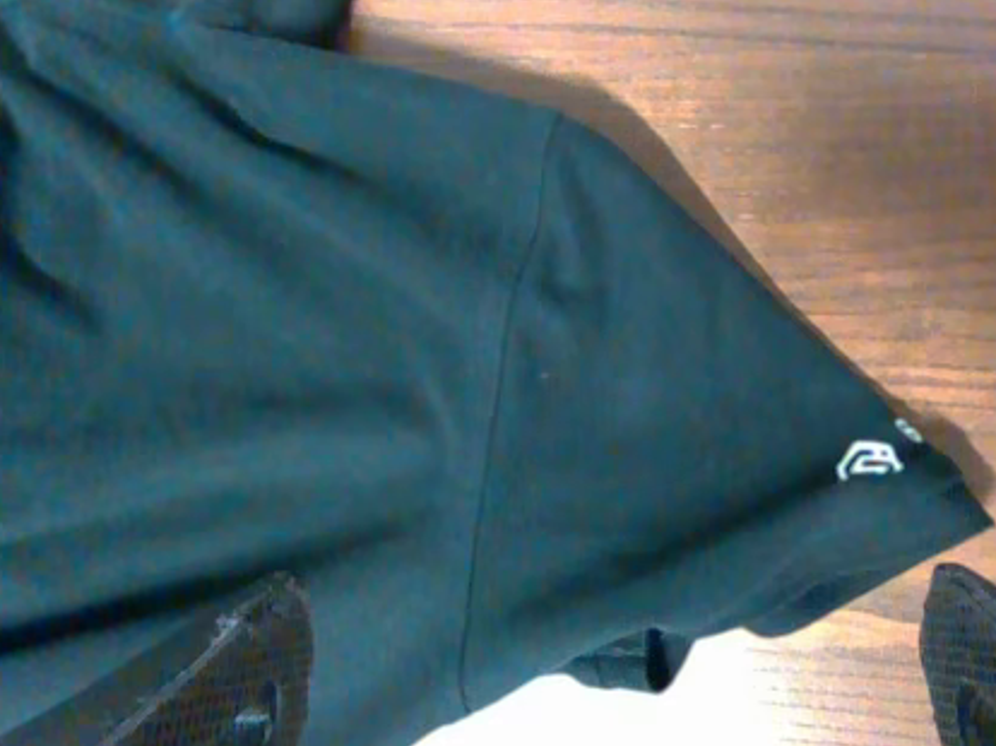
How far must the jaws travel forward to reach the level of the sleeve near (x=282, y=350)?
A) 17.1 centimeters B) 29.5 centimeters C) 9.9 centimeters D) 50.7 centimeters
A)
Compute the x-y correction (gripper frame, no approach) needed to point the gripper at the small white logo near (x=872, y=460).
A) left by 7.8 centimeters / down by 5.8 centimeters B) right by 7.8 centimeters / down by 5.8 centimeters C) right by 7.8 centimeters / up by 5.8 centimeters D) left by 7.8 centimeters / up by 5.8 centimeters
B)
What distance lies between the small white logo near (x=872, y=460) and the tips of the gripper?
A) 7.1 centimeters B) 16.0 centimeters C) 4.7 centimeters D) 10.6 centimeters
B)
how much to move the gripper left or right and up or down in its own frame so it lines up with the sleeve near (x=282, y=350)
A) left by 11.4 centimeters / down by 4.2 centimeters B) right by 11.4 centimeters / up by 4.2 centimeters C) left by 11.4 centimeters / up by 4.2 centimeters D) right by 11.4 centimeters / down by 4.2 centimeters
A)
